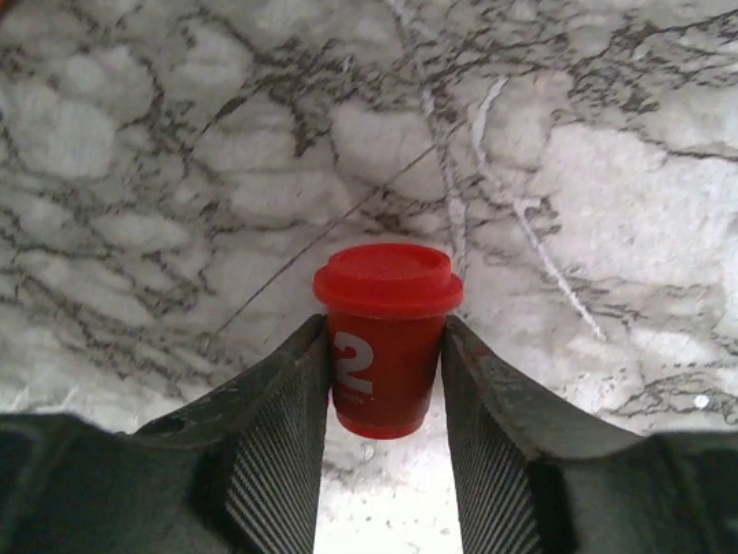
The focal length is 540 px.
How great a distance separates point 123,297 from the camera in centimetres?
15.6

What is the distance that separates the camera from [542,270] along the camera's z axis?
14.9 cm

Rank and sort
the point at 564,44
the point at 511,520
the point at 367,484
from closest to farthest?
the point at 511,520 < the point at 564,44 < the point at 367,484

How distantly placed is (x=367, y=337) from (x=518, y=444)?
0.201ft

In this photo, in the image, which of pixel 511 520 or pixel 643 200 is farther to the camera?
pixel 643 200

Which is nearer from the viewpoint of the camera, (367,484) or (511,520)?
(511,520)

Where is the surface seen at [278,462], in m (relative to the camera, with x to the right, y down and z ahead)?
(-0.014, 0.028, 0.084)

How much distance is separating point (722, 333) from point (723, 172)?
0.05 metres

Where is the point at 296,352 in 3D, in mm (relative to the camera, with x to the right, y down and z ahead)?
(-15, 16, 113)

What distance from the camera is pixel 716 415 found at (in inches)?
6.03

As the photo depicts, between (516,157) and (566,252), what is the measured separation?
0.03 m

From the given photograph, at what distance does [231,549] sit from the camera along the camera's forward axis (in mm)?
67

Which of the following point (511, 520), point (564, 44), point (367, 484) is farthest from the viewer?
point (367, 484)

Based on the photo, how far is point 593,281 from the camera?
14.9cm

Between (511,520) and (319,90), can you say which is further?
(319,90)

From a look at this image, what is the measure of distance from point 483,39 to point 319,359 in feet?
0.31

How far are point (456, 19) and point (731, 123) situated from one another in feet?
0.26

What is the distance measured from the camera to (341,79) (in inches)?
5.68

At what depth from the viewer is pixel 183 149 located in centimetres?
14.9

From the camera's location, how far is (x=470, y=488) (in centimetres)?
9.2

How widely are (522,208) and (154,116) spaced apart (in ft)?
0.34

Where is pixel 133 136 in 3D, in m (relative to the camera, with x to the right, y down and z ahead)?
(-0.065, -0.039, 0.149)

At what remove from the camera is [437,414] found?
0.16 meters
